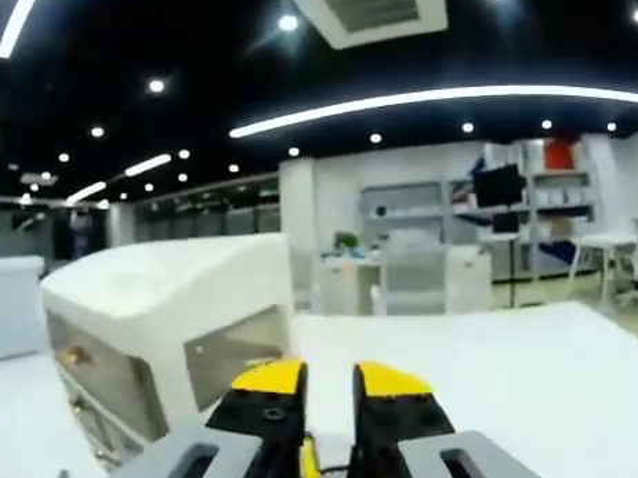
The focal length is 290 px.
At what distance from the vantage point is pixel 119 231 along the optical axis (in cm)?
535.4

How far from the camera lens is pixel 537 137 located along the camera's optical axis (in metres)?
3.61

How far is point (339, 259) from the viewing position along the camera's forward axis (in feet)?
8.91

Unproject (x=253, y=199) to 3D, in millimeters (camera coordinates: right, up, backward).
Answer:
(-1260, 744, -5473)

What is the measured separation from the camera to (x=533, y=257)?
3.76 meters

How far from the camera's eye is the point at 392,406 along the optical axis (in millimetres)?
75

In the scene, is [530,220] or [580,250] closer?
[580,250]

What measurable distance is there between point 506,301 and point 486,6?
10.941ft

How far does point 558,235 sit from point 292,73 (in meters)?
4.55

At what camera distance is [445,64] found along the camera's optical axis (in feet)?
8.11

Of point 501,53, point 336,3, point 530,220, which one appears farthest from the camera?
point 530,220

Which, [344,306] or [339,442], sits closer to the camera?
[339,442]

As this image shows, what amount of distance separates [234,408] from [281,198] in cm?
558.6

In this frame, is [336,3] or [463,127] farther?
[463,127]

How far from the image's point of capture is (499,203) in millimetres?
2341

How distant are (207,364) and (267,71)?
3127 mm

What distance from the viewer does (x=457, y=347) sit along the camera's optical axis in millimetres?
548

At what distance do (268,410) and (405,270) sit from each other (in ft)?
5.86

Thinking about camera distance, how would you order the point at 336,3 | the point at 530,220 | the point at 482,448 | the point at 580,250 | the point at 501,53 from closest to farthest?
the point at 482,448 < the point at 336,3 < the point at 501,53 < the point at 580,250 < the point at 530,220

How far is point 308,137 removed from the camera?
4.74 meters

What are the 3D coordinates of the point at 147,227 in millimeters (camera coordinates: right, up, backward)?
(-3649, 211, -5434)

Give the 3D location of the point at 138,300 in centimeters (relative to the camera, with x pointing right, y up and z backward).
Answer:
(-9.3, -3.2, -12.9)

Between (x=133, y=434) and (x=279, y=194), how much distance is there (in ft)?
18.15
